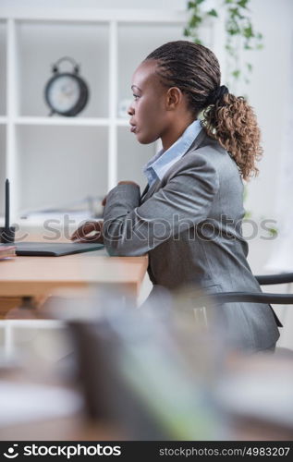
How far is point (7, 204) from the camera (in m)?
3.670
